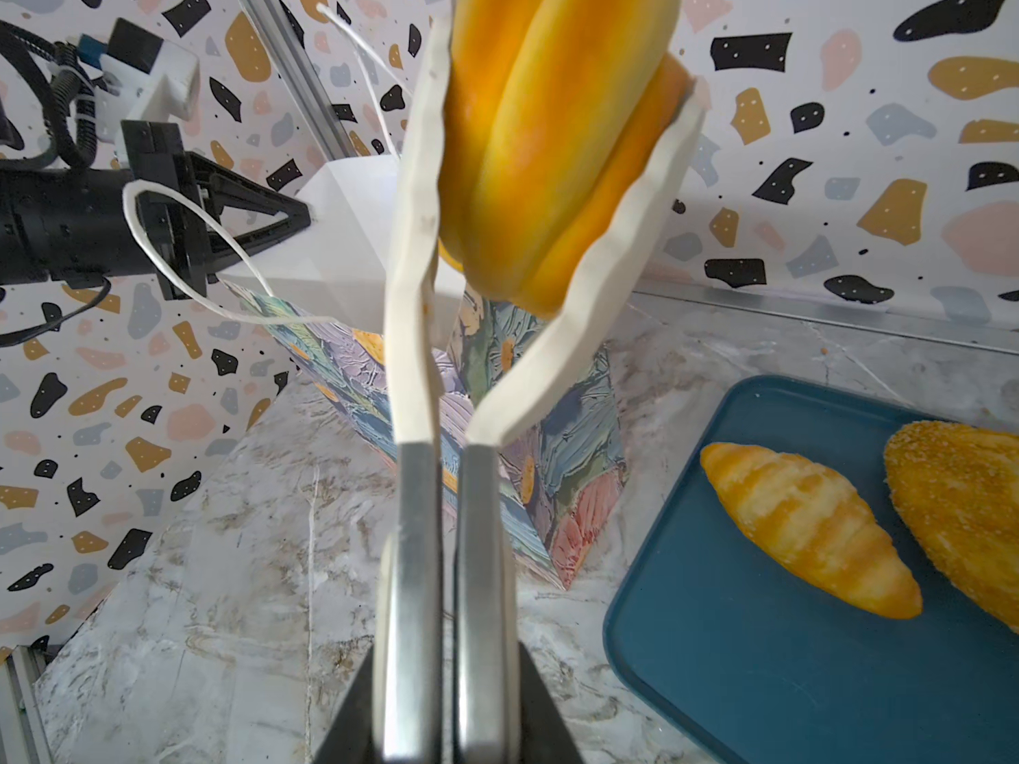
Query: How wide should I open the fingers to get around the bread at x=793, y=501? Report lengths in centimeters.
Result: 6.5cm
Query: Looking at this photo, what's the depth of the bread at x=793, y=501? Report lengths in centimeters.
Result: 29.7cm
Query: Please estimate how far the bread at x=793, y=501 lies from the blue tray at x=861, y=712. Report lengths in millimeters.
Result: 113mm
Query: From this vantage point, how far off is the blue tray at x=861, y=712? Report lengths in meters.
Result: 0.265m
